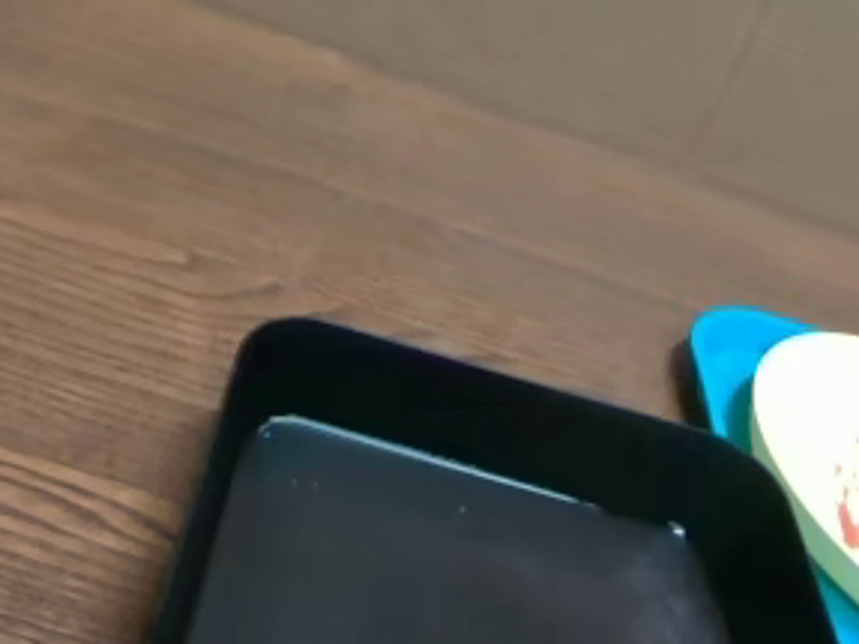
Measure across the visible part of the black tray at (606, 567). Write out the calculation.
True span: about 19.2 cm
Opposite edges: (190, 525), (794, 525)
Span in the image = 794 - 190 = 604 px
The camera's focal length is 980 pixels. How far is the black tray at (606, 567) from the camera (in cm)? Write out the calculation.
Distance from the camera = focal length * true span / span in the image = 980 * 19.2 / 604 = 31.2 cm
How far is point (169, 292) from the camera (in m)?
0.376
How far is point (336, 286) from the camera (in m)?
0.415
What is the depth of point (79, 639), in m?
0.250
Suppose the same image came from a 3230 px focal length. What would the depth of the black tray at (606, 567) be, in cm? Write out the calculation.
Distance from the camera = focal length * true span / span in the image = 3230 * 19.2 / 604 = 102.7 cm
